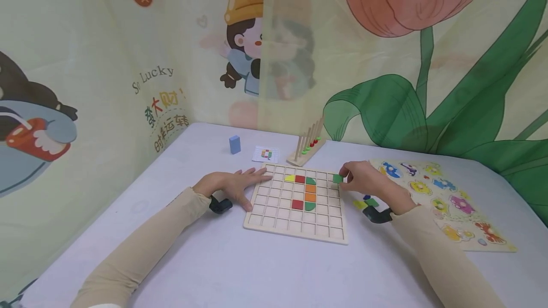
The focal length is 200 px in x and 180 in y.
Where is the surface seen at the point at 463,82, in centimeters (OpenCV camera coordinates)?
(49.6, -21.0, 53.1)

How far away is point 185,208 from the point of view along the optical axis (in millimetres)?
364

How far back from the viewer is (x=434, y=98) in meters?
0.574

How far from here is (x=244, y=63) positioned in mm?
582

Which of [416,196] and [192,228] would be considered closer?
[192,228]

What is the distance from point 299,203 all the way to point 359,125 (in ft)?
1.205

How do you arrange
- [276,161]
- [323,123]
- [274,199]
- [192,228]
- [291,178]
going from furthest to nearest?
[323,123], [276,161], [291,178], [274,199], [192,228]

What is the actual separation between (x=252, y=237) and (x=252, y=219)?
0.043 m

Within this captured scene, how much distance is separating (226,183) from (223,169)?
0.438 feet

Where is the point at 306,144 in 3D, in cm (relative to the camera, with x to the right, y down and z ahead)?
(9.6, -3.5, 62.6)

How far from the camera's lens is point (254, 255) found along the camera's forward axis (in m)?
0.386

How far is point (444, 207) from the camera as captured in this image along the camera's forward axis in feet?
1.633

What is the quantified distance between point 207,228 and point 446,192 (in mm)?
615

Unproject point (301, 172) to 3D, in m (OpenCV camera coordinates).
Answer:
(0.073, 0.056, 0.567)

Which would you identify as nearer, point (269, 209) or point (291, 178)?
point (269, 209)

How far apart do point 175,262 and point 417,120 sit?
2.470 ft

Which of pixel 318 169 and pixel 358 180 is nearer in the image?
pixel 358 180

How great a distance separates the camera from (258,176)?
1.726 feet

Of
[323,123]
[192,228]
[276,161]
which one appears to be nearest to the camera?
[192,228]

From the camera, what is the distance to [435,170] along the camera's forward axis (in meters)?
0.600

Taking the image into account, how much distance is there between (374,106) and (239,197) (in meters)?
0.492

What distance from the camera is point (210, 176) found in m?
0.407

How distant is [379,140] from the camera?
0.699 meters
